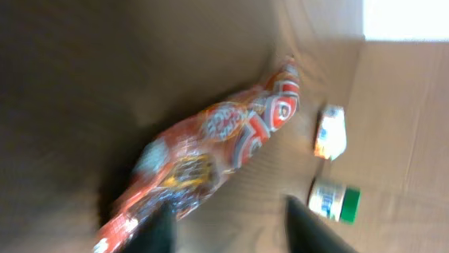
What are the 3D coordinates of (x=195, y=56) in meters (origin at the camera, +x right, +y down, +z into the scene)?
(-0.016, -0.038, 0.141)

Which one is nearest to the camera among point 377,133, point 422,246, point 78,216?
point 78,216

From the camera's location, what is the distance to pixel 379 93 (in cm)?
69.2

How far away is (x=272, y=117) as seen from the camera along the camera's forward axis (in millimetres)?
159

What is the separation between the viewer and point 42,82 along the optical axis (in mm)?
82

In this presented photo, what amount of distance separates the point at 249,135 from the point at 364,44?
0.755 meters

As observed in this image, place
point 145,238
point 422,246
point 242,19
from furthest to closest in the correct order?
point 422,246, point 242,19, point 145,238

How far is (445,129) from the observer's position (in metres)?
0.600

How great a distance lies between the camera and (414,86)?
0.654 m

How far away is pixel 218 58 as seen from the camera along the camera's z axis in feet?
0.522

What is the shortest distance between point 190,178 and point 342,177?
66.5 cm

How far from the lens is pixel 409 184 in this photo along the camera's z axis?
2.002 ft

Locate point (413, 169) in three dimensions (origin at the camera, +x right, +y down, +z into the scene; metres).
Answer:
(0.455, 0.104, 0.614)

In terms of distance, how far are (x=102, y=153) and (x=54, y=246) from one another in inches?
1.48

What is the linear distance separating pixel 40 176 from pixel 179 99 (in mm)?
70

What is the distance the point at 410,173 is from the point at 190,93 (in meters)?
0.677

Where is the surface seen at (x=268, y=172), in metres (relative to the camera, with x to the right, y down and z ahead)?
(0.047, 0.049, 0.277)

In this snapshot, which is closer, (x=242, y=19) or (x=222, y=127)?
(x=222, y=127)

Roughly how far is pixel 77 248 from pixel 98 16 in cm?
9.1

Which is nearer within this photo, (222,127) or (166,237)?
(166,237)

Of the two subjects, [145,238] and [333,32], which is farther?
[333,32]

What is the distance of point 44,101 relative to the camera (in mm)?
84

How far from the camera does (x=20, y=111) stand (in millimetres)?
79
